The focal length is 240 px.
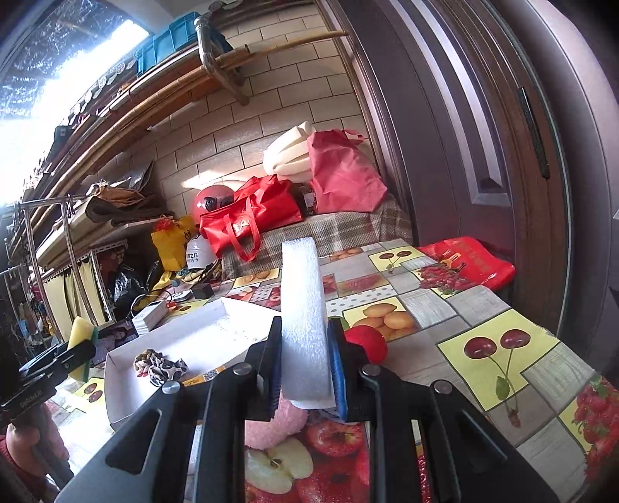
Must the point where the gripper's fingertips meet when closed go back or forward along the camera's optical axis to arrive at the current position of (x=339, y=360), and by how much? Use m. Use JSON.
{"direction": "back", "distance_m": 0.047}

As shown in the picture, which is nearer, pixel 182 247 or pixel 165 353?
pixel 165 353

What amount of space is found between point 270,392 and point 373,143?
3.458 feet

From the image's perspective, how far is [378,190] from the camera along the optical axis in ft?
2.427

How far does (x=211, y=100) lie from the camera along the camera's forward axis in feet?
3.482

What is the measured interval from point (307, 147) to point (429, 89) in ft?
1.761

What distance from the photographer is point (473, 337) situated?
0.221 meters

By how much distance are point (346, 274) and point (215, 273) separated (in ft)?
2.178

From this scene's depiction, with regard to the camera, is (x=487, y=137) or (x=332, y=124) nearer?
(x=487, y=137)

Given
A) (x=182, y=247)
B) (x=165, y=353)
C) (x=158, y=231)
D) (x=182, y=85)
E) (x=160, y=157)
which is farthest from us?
(x=160, y=157)

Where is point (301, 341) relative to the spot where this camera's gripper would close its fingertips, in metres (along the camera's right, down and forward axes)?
(-0.004, 0.000, -0.024)

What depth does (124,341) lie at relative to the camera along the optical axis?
0.404 meters

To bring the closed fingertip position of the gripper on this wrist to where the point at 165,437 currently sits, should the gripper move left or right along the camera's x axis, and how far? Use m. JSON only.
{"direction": "left", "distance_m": 0.039}

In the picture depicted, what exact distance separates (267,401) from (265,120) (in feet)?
4.266

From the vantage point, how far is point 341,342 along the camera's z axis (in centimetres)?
9.4

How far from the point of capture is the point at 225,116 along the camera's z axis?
1085 mm

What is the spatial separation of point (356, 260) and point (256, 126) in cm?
93.3

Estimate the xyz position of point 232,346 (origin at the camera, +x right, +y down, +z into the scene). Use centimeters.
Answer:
(-12.3, 14.0, 37.0)

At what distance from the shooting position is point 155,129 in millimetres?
1116

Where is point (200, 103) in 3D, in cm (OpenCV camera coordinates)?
(-61.5, -92.6, 106.8)

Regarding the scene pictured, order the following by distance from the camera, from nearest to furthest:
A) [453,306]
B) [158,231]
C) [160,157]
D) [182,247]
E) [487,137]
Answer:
1. [453,306]
2. [487,137]
3. [158,231]
4. [182,247]
5. [160,157]

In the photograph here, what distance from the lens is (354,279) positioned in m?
0.518

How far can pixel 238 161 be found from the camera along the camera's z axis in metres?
1.146

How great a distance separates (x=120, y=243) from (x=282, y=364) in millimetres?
1494

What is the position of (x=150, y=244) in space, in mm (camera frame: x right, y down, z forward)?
(-945, -108, 1223)

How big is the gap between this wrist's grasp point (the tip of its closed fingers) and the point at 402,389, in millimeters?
72

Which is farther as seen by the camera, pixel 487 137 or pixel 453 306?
pixel 487 137
